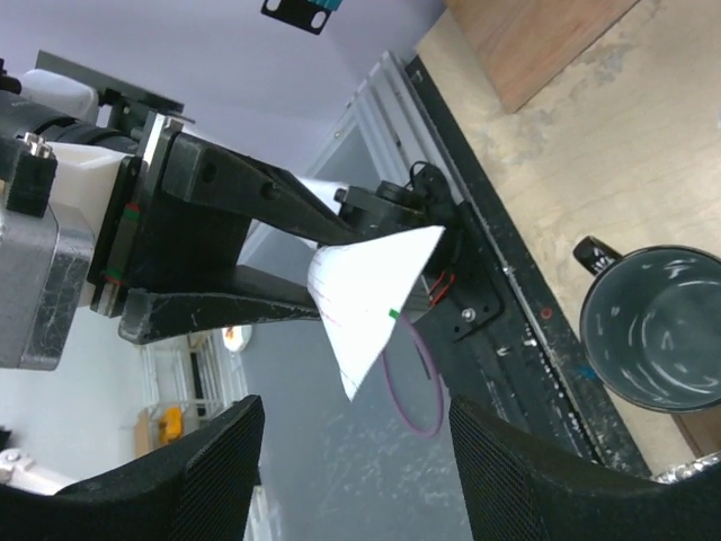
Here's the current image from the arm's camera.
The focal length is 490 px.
How far apart, point to point, are pixel (24,100) and pixel (162,307)?
(A) 6.8 centimetres
(B) 26.5 centimetres
(C) 13.4 centimetres
(D) 52.3 centimetres
=> C
Which of pixel (162,307) and pixel (694,114) is the camera farther from?
(A) pixel (162,307)
(B) pixel (694,114)
=> B
Estimate depth: pixel (604,420).
(A) 38.5 centimetres
(B) 319.9 centimetres
(C) 78.0 centimetres
(D) 158.0 centimetres
=> A
I need to know which is nearer the camera, pixel (67,380) or pixel (24,100).
(A) pixel (67,380)
(B) pixel (24,100)
=> B
Tell me if pixel (349,218) is beyond 20 centimetres from the camera.
(A) No
(B) Yes
=> B
Compute the norm of the vector from pixel (505,186) to pixel (349,218).
(A) 17.0 centimetres
(B) 29.5 centimetres
=> A
At what distance from the camera does pixel (505,186) appear?
(A) 82.8 centimetres
(B) 140.2 centimetres
(C) 49.0 centimetres
(D) 237.1 centimetres
=> C
What's the distance between pixel (694,114) and pixel (67,380)?
(A) 63.6 centimetres
(B) 275.7 centimetres
(C) 132.4 centimetres
(D) 30.5 centimetres
=> B
